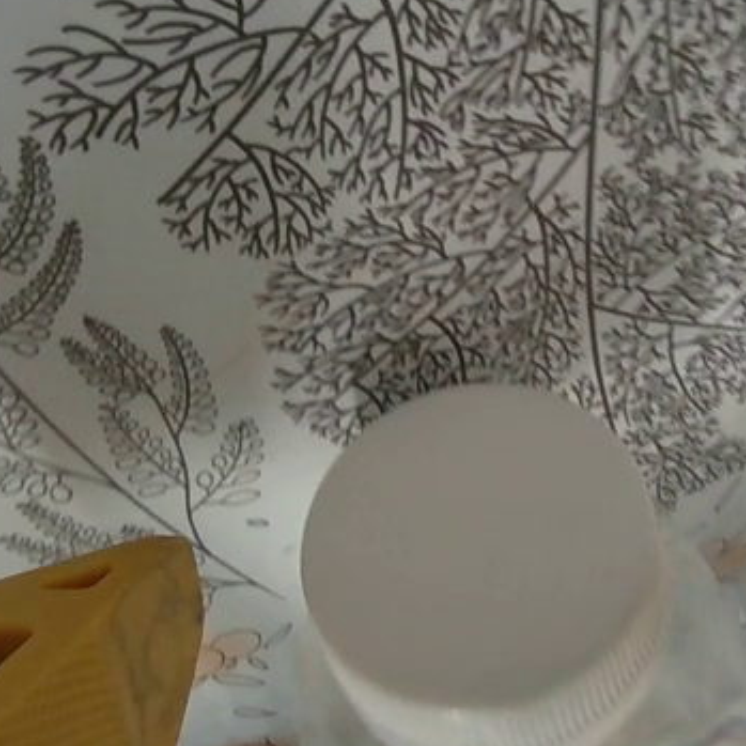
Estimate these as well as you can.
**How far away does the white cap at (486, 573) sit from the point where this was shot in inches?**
3.4 inches.

